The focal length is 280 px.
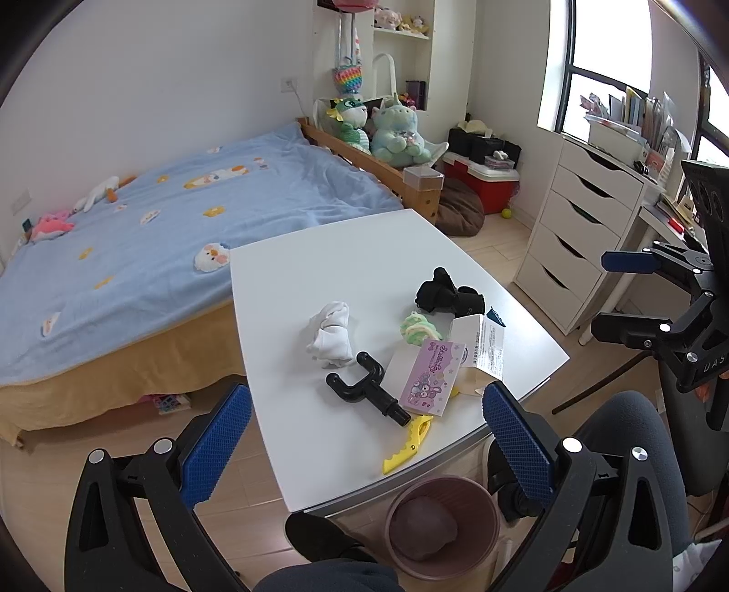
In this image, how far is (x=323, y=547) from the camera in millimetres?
420

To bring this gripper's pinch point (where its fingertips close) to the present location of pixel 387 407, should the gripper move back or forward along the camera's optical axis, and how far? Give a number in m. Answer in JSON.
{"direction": "forward", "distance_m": 0.098}

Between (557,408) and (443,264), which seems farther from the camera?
(557,408)

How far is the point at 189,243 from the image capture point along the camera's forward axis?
1.771 feet

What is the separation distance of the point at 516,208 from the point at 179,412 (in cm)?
200.7

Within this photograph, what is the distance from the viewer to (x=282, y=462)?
20.3cm

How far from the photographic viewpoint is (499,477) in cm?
53.4

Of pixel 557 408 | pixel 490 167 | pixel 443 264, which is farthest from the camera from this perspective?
pixel 490 167

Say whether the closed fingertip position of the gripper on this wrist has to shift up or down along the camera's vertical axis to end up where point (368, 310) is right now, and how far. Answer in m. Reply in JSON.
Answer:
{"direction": "up", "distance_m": 0.033}

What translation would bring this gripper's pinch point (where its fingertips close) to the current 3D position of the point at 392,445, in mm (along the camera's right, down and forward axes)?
(22, 82, 89)

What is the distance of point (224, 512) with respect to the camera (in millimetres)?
499

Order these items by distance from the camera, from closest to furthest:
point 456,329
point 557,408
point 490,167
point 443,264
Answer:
1. point 456,329
2. point 443,264
3. point 557,408
4. point 490,167

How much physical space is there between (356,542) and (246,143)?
1.568m

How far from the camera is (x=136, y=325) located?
412 millimetres

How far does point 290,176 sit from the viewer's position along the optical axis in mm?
850

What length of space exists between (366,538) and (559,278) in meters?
1.060

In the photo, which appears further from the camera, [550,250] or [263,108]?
[263,108]

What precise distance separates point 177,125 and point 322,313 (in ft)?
4.787

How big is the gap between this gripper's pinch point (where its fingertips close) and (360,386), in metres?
0.119

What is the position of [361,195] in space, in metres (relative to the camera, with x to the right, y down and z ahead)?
(-0.016, -0.261, 0.610)

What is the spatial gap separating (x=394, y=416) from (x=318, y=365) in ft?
0.303

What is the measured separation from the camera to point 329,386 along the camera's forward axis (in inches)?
10.15

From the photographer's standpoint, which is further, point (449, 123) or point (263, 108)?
point (449, 123)

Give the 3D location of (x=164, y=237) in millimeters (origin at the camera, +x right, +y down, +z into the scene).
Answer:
(-546, -193, 591)

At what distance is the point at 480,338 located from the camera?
0.787ft

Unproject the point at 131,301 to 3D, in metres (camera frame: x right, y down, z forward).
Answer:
(-0.468, -0.015, 0.409)

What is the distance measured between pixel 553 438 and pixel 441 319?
0.258 meters
